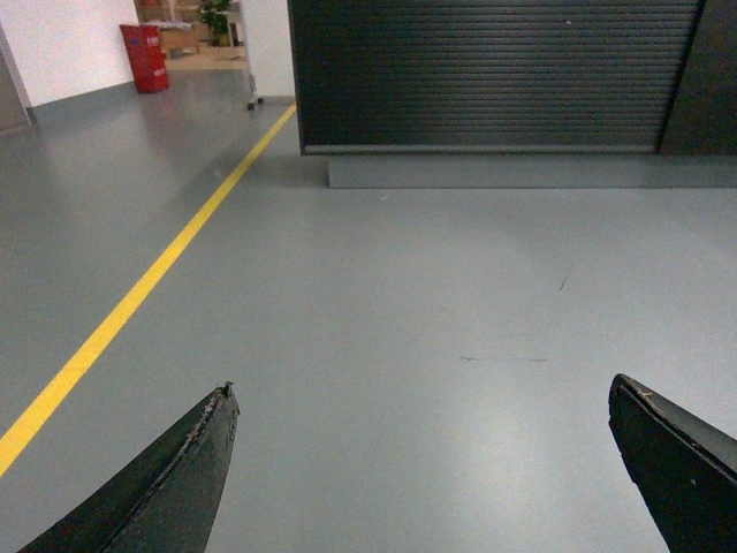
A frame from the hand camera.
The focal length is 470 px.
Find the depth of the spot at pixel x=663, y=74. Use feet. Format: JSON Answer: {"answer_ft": 5.1}
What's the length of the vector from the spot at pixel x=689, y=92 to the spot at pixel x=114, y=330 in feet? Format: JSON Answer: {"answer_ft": 6.4}
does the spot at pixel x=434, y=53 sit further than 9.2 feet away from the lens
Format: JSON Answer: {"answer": false}
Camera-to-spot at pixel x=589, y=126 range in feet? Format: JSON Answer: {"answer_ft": 5.4}
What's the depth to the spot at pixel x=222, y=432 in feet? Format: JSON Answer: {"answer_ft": 0.3}
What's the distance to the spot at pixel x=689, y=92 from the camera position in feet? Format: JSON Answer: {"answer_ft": 5.2}
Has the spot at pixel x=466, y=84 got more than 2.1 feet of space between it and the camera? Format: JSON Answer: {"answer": true}
